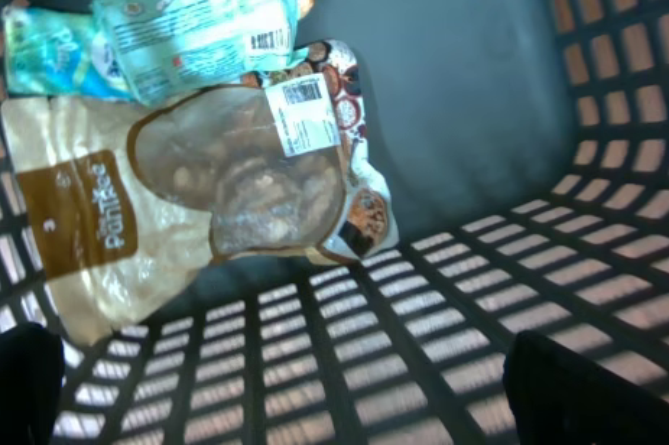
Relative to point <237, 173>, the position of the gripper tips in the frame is lower.
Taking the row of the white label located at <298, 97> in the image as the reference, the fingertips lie below it.
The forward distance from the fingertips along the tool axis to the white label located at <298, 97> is 22.0 cm.
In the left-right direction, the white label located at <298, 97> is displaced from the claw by 1.2 cm to the right.
